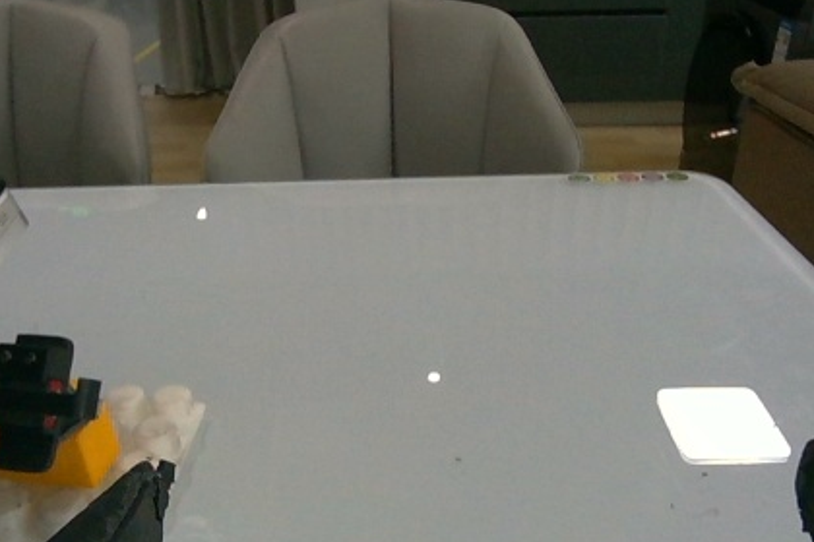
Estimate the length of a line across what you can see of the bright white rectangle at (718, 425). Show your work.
Physical size ≈ 7.3 cm
Edges: (667, 425), (776, 425)
Size in pixels = 776 − 667 = 109 px
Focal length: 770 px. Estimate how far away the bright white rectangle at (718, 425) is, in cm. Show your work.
Depth = focal length × physical size / size in pixels = 770 × 7.3 / 109 = 51.6 cm
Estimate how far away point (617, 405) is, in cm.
53.2
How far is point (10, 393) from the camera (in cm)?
35.4
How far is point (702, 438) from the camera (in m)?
0.501
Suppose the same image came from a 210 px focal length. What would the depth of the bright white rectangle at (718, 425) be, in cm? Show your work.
Depth = focal length × physical size / size in pixels = 210 × 7.3 / 109 = 14.1 cm
